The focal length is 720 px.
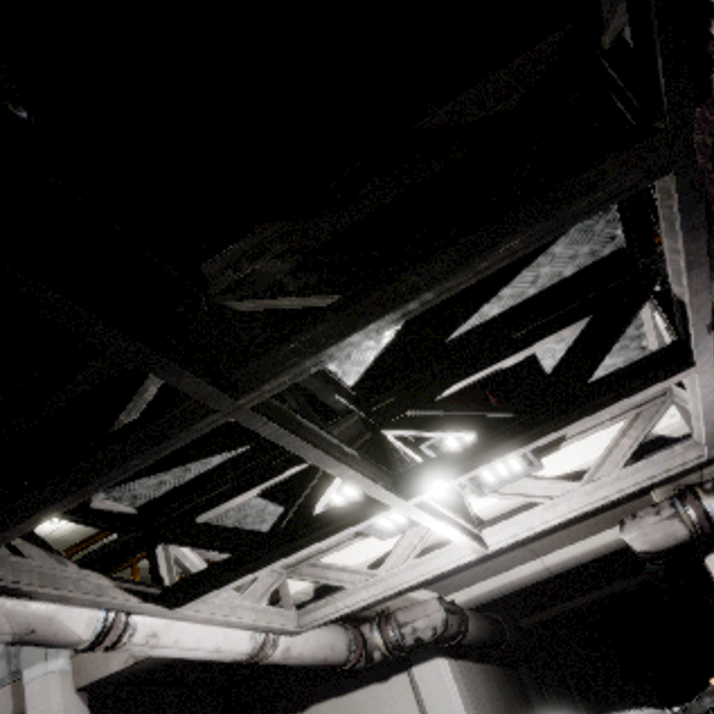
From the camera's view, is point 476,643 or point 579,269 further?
point 476,643

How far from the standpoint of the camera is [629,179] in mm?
2728

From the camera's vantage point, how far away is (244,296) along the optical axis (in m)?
3.32

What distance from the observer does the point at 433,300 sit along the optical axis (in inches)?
116

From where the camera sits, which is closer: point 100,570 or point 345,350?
point 345,350

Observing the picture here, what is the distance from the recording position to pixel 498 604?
37.5 feet

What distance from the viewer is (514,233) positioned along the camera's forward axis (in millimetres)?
2887

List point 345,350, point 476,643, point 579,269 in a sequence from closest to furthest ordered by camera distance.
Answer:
point 345,350 < point 579,269 < point 476,643

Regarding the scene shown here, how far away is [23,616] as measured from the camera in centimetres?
418

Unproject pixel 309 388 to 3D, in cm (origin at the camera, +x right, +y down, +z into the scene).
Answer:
(-31, 21, 438)

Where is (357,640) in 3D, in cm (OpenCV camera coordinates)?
(-3, 332, 816)

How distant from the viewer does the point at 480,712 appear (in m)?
9.96

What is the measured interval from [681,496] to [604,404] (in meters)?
3.95

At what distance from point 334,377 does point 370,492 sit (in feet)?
2.58

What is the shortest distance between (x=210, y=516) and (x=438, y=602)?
384 cm

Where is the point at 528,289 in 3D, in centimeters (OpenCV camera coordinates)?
(104, -40, 464)

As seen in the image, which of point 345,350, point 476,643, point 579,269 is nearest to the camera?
point 345,350

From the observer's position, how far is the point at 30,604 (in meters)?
4.22

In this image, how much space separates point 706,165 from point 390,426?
11.6 ft

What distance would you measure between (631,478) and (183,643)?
3940mm

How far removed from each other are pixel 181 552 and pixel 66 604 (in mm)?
1349

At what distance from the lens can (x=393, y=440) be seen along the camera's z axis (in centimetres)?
534

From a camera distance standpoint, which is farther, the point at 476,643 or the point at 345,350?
the point at 476,643
